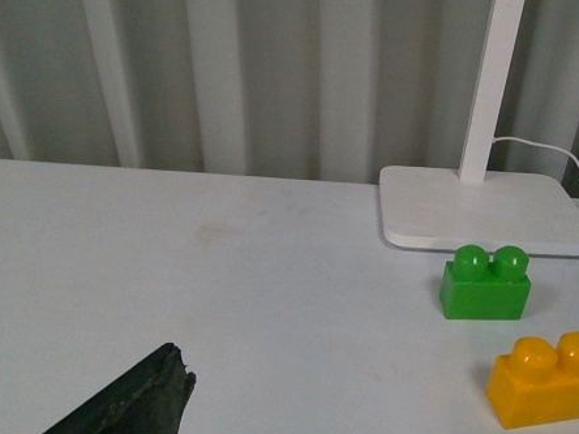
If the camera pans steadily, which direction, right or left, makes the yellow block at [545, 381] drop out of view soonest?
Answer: left
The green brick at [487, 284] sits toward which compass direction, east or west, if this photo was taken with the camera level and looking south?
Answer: west
